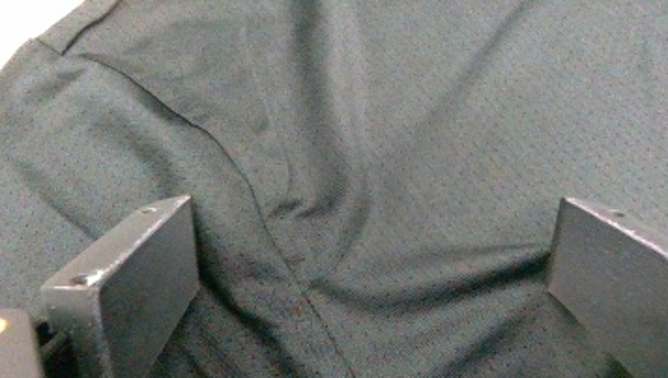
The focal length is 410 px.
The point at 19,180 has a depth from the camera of 13.4 centimeters.
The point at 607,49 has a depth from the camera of 14.4 centimeters.
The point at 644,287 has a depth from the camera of 7.2 centimeters.
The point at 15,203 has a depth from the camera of 13.0 centimeters.
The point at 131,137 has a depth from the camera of 13.7 centimeters.
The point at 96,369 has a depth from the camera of 6.5 centimeters.
